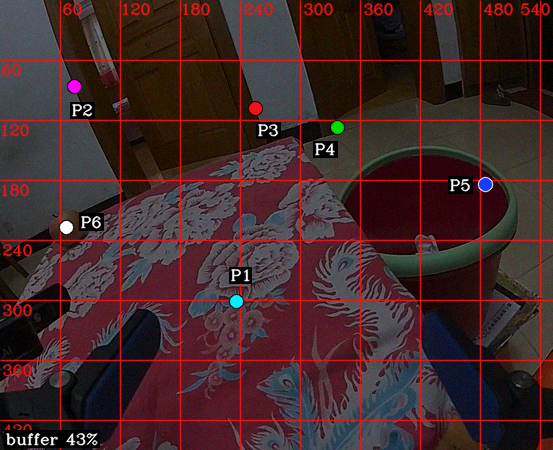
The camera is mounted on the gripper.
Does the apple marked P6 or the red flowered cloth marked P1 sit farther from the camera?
The apple.
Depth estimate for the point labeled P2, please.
Approx. 1.52 m.
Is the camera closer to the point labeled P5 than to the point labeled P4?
Yes.
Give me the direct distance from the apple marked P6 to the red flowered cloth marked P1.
Approx. 0.40 m.
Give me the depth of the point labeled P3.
Approx. 1.83 m.
